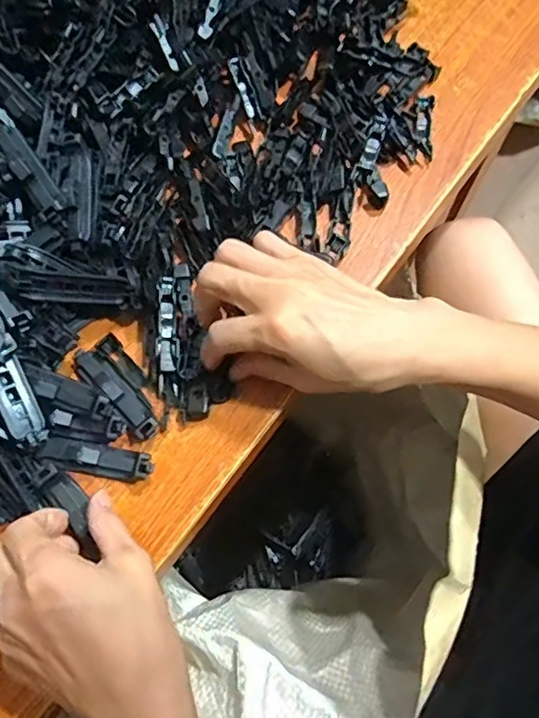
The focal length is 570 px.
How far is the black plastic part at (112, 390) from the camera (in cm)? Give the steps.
Opposite edges: (80, 352), (155, 433)
Actual span: about 6.7 cm
Span in the image = sqrt((155 - 80)^2 + (433 - 352)^2) = 110 px
Distance = focal length * actual span / span in the image = 570 * 6.7 / 110 = 34.7 cm
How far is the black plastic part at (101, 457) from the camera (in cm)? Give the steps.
Opposite edges: (37, 448), (152, 471)
Actual span: about 6.8 cm
Span in the image = sqrt((152 - 37)^2 + (471 - 448)^2) = 117 px
Distance = focal length * actual span / span in the image = 570 * 6.8 / 117 = 33.1 cm
